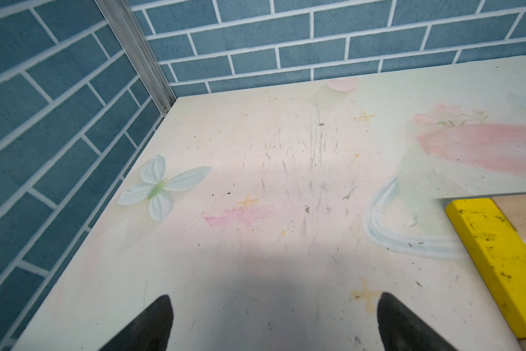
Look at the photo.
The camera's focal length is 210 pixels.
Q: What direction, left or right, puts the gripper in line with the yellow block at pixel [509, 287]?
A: right
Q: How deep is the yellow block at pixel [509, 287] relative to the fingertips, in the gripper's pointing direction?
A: 30 millimetres
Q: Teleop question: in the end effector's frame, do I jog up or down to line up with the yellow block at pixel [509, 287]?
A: down
